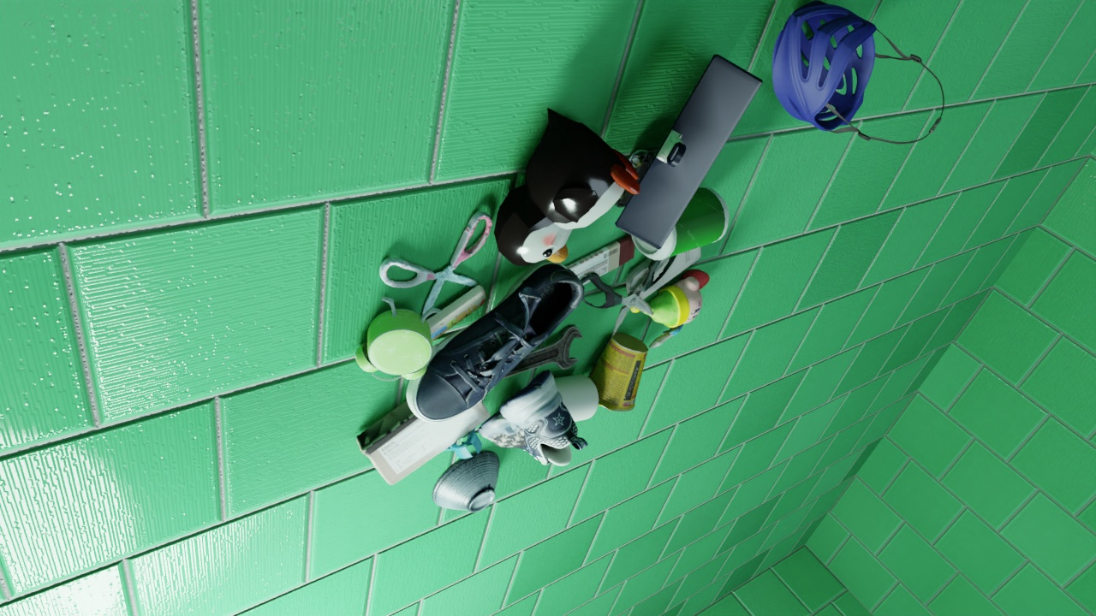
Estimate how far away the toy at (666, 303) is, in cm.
135.8
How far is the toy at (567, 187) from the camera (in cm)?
96.2
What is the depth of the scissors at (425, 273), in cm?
99.5
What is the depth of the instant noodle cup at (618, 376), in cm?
137.3
